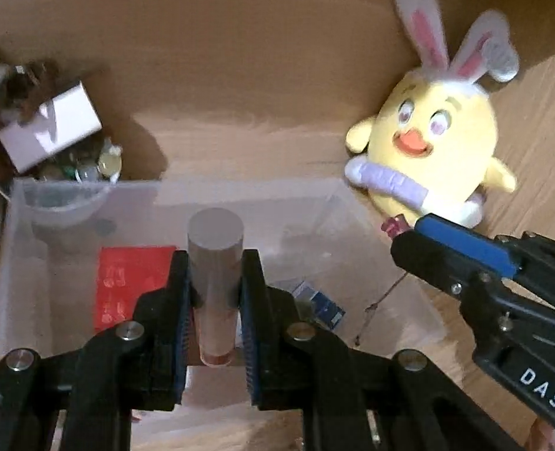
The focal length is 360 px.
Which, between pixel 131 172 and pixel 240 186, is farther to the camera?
pixel 131 172

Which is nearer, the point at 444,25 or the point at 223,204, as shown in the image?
the point at 223,204

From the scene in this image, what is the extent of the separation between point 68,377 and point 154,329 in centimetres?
2.4

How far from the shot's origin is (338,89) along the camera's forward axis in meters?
0.39

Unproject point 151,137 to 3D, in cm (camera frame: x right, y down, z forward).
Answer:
(-12.2, -8.5, 33.0)

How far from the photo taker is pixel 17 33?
199mm

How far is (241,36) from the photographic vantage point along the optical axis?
29.7 centimetres

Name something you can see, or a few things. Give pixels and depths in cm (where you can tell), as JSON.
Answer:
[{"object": "clear plastic bin", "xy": [23, 237]}, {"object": "red packet", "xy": [132, 284], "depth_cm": 22.0}, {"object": "capped cosmetic tube", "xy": [215, 279], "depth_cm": 10.2}]

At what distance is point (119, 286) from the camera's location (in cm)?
21.5

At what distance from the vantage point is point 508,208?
1.270ft

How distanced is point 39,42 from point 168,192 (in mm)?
166

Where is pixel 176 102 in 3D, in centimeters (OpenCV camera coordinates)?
(-9.4, -11.5, 31.6)

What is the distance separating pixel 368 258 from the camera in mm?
283

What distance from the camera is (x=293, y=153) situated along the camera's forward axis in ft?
1.42

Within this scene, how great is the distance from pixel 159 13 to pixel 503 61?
0.38 meters

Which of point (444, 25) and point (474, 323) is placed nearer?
point (474, 323)

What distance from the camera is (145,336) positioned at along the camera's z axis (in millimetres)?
76

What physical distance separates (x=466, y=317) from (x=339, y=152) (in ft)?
1.21
